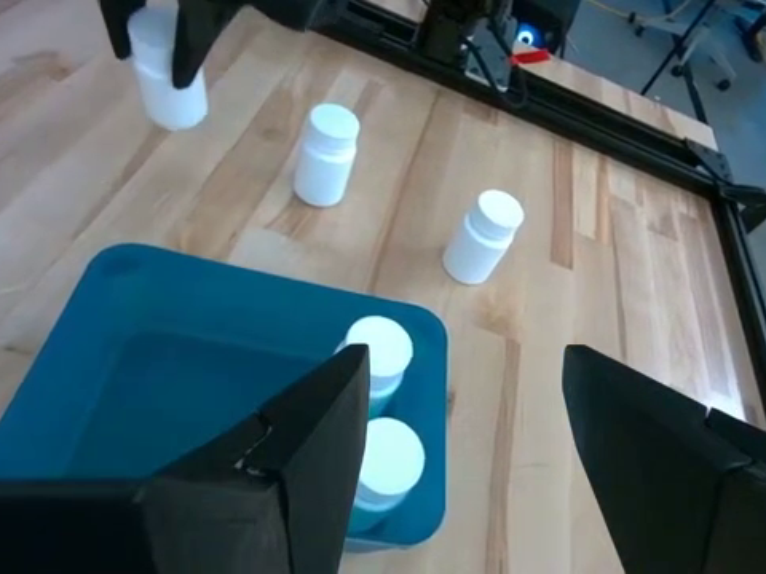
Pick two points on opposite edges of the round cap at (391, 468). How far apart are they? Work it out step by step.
Physical size ≈ 3.7 cm
Edge pixels: (386, 505), (399, 421)
Size in pixels = √((399 − 386)² + (505 − 421)²) = 85 px
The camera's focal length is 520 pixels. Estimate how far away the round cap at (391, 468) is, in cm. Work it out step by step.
Distance = focal length × physical size / size in pixels = 520 × 3.7 / 85 = 22.6 cm
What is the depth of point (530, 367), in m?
0.39
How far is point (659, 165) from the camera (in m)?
0.60
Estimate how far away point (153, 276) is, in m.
0.28
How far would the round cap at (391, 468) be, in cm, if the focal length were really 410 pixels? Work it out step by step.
Distance = focal length × physical size / size in pixels = 410 × 3.7 / 85 = 17.8 cm
